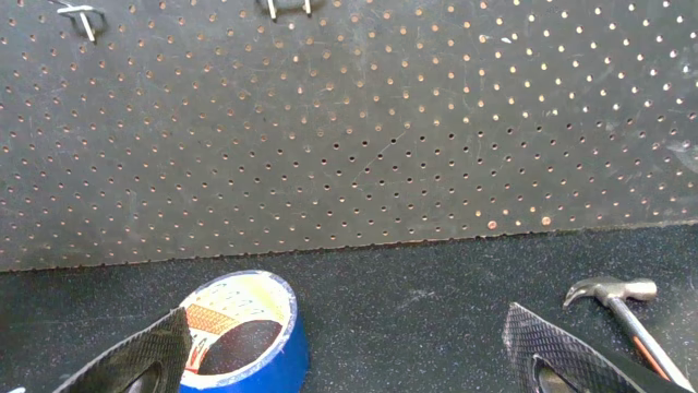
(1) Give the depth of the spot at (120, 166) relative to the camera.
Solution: 33.7 centimeters.
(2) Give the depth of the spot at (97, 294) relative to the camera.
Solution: 34.0 centimeters.
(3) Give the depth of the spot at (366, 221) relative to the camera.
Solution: 34.7 centimeters.
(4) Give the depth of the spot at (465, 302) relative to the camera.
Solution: 28.5 centimeters.
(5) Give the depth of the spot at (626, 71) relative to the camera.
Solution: 28.9 centimeters.
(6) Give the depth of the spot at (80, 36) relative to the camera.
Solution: 29.7 centimeters.
